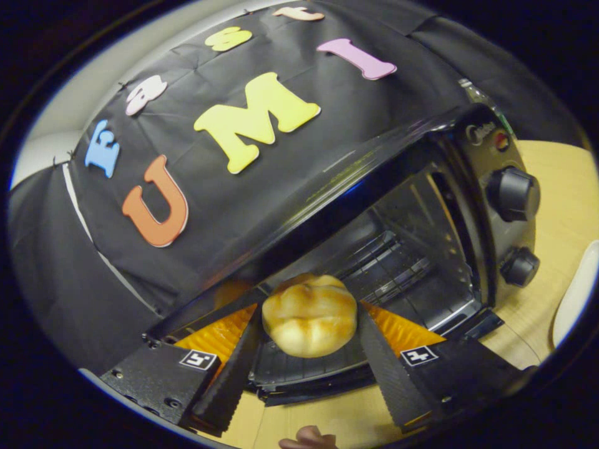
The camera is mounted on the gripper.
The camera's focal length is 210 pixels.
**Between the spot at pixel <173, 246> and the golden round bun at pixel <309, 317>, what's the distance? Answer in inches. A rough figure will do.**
28 in

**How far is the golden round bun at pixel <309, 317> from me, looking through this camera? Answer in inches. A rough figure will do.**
5 in

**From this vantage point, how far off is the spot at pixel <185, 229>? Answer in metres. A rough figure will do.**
0.61 m

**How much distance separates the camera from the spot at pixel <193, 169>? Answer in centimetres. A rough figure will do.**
57 cm

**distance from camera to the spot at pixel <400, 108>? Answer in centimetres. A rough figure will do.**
48 cm

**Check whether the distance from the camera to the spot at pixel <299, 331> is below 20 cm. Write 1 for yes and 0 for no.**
1

